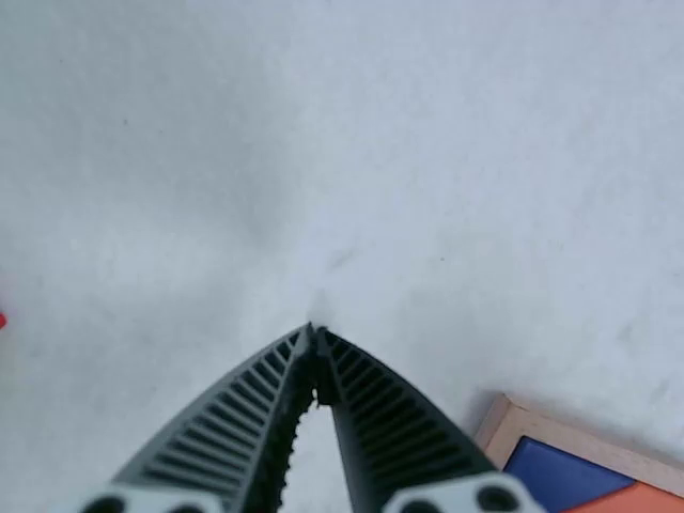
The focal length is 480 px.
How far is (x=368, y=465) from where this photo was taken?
8.7 cm

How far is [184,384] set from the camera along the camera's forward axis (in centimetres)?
16.0

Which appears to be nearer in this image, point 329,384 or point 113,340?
point 329,384

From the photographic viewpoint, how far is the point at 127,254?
0.15m

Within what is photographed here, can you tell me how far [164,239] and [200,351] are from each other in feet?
0.12

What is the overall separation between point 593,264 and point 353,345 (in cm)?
9.0

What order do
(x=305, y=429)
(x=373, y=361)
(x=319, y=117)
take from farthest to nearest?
(x=305, y=429) > (x=319, y=117) > (x=373, y=361)

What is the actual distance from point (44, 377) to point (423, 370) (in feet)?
0.41

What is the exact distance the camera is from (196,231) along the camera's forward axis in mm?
148

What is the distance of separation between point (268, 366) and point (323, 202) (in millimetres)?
57

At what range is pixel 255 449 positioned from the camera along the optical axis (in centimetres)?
8.8

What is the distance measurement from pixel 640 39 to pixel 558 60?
25 millimetres

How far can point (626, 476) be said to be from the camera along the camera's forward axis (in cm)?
17.0

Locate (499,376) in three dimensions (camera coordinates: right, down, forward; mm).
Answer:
(54, 41, 165)

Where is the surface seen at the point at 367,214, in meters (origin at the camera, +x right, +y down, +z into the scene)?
(0.008, -0.013, 0.149)

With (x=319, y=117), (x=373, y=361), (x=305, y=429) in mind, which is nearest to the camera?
(x=373, y=361)

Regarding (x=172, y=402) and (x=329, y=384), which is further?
(x=172, y=402)

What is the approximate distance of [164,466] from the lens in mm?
83

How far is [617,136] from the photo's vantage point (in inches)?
5.82

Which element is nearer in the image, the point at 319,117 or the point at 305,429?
the point at 319,117

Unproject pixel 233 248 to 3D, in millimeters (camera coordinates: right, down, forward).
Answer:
(-34, -3, 150)

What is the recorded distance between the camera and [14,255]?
0.482 feet
